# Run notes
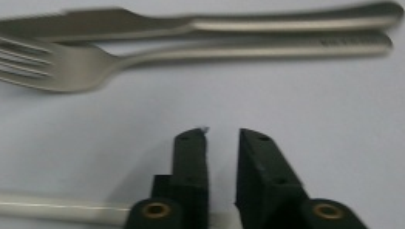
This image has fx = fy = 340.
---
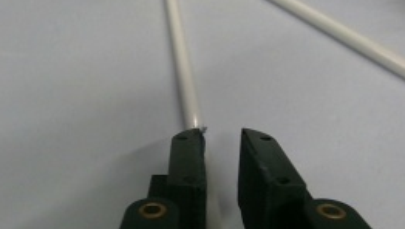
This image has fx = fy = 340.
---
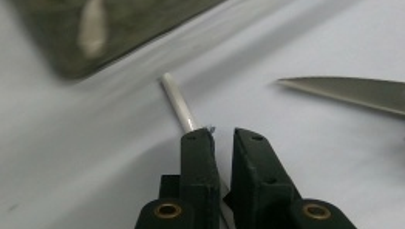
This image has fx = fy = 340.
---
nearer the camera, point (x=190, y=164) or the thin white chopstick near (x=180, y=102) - point (x=190, y=164)
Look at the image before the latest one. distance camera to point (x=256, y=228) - 3.1 inches
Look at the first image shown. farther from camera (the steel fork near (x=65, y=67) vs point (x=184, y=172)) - the steel fork near (x=65, y=67)
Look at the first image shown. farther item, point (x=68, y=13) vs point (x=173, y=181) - point (x=68, y=13)
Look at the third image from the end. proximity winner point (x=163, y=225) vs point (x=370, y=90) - point (x=163, y=225)
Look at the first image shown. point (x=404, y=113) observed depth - 6.0 inches
